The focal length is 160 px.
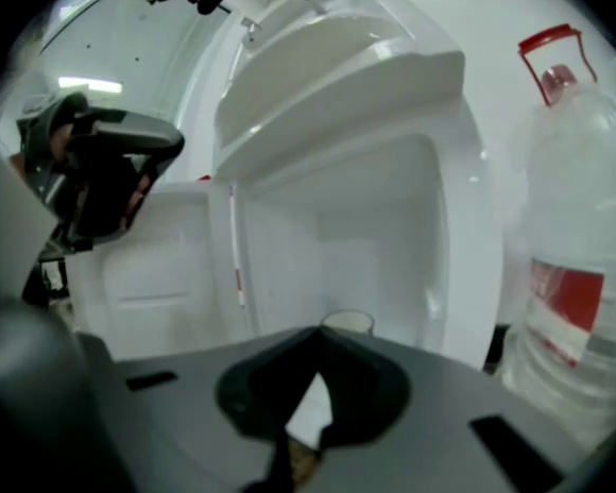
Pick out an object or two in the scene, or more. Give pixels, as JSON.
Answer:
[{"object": "cup", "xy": [347, 323]}]

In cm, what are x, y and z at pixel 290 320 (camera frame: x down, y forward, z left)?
(13.5, 27.5, 3.3)

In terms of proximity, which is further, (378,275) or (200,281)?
(378,275)

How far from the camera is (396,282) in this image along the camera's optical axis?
0.258 meters

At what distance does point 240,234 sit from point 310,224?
0.147 metres

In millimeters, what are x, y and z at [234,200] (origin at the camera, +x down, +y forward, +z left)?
(-71, 230, 113)

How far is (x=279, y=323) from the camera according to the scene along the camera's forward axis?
25.8 cm

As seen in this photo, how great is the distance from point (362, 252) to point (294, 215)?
0.483 feet

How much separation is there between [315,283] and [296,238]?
4.14 inches

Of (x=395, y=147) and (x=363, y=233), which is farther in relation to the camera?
(x=363, y=233)

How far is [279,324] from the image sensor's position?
257 millimetres

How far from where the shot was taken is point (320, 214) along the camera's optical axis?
341 mm

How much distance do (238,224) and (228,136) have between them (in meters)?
0.123

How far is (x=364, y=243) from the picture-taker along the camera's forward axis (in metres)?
0.290

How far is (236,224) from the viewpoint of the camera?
0.767 ft

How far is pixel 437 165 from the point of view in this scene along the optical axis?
8.5 cm

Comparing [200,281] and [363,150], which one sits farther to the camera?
[200,281]

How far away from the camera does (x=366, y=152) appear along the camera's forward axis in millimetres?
118
